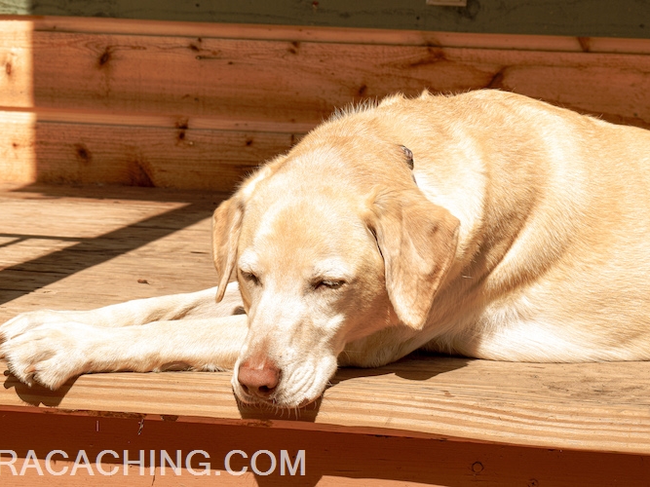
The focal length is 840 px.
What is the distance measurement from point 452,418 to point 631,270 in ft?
2.92

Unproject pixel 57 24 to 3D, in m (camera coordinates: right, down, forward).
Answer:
(-1.81, -1.48, 5.67)

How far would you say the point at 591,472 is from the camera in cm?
248

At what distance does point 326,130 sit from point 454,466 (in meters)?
1.12

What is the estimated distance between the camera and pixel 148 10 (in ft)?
18.4

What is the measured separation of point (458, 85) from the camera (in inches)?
215

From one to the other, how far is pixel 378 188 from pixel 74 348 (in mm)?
959

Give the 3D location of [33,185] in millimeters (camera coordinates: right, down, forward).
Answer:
(-2007, -399, 5777)

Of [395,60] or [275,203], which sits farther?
[395,60]

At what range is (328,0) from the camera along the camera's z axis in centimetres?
545

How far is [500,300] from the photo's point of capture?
2755 millimetres

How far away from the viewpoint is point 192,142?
18.8 ft

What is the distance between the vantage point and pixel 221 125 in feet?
18.7

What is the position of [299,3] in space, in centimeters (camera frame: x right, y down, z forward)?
(-16, -156, 547)

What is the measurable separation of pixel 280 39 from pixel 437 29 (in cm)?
103

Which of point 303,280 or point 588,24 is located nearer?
point 303,280

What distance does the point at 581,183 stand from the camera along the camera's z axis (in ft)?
9.00

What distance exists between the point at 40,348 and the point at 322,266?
2.70ft

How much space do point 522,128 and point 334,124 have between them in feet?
2.03

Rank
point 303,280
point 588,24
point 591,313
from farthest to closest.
1. point 588,24
2. point 591,313
3. point 303,280

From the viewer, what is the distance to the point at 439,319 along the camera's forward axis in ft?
8.70

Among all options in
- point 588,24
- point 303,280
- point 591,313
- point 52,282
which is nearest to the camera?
point 303,280

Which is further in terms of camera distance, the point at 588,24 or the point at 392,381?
the point at 588,24
